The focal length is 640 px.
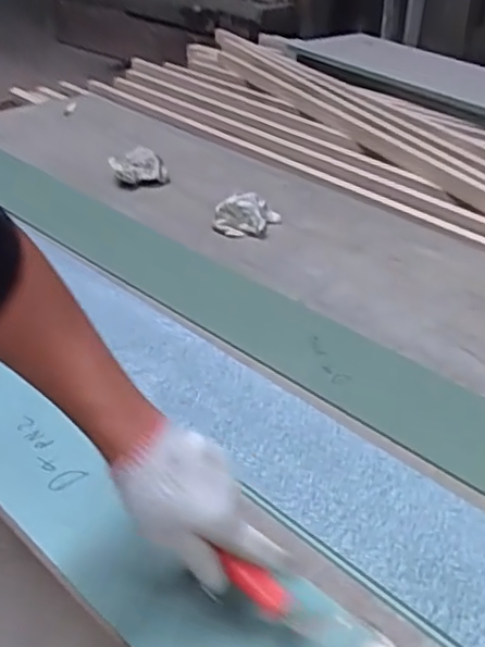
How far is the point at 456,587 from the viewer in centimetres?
59.8

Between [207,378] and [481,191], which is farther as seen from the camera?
[481,191]

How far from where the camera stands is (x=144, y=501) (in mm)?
488

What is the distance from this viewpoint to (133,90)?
8.208ft

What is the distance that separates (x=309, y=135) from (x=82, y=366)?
1.791 metres

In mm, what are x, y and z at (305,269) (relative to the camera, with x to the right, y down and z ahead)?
(113, -96, 1162)

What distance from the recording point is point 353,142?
2.000 metres

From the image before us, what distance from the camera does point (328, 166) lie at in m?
1.864

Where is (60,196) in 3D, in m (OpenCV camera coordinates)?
(-0.358, -0.248, 1.335)

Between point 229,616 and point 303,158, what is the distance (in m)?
1.547

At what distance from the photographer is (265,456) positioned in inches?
29.73

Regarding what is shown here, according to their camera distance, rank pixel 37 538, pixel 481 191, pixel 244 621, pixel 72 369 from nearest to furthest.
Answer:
pixel 72 369 → pixel 244 621 → pixel 37 538 → pixel 481 191

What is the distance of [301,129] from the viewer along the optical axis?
2145 mm

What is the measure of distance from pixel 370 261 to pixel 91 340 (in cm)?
78.7

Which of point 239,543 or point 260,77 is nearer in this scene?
point 239,543

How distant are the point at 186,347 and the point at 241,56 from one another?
6.647 feet

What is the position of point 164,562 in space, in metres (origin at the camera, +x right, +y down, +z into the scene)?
(-0.075, 0.232, 0.613)

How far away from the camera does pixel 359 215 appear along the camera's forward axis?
134.9 cm

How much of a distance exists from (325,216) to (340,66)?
4.375 ft

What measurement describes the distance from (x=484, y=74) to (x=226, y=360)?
218.4 centimetres

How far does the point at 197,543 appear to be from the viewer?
1.634 ft

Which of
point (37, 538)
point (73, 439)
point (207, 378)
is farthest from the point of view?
point (207, 378)

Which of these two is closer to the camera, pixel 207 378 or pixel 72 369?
pixel 72 369
